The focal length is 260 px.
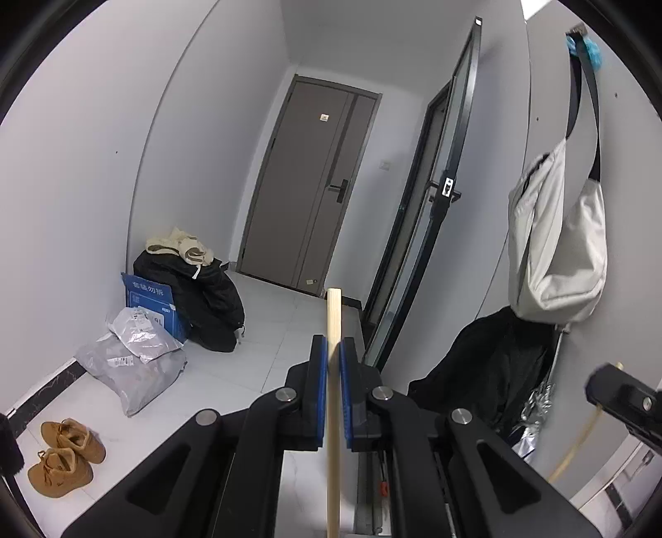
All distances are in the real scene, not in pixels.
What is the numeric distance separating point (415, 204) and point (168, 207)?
1.608m

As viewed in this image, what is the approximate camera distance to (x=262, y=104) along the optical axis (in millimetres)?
1711

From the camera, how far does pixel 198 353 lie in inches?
43.81

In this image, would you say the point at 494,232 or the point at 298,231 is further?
the point at 298,231

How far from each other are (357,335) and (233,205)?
1498mm

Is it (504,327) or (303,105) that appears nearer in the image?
(504,327)

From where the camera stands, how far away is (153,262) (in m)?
0.920

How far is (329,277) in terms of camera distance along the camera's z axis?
241.7 cm

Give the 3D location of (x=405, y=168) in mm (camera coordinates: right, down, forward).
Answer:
(677, -1037, 2079)

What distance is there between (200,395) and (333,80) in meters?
2.650

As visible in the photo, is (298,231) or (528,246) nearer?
(528,246)

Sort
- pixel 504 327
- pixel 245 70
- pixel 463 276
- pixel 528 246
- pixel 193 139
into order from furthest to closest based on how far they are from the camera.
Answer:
pixel 245 70 → pixel 193 139 → pixel 463 276 → pixel 504 327 → pixel 528 246

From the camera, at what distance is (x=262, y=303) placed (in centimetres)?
192.0

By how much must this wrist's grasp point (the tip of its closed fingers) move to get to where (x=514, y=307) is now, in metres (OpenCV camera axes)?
(0.272, 0.002, 0.175)

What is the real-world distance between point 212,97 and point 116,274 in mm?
1055

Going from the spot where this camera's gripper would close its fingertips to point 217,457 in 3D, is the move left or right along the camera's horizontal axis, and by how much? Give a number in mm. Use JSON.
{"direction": "left", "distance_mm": 32}

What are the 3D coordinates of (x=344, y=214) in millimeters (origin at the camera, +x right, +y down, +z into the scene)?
(122, -618, 2242)

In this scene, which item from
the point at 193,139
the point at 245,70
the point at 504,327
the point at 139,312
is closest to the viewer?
the point at 504,327

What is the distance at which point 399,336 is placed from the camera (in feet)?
3.655

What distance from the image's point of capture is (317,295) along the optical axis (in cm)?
246.1

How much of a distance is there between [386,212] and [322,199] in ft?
1.906

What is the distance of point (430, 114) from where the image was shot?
63.68 inches

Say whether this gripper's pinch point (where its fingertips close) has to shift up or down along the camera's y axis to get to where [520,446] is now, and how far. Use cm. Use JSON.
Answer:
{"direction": "down", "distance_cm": 22.2}

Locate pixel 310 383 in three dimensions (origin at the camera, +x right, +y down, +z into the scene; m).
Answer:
(-0.007, 0.035, 0.085)

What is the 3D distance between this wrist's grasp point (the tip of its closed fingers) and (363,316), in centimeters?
211.9

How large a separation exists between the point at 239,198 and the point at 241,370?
5.134ft

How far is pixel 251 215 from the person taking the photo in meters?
2.276
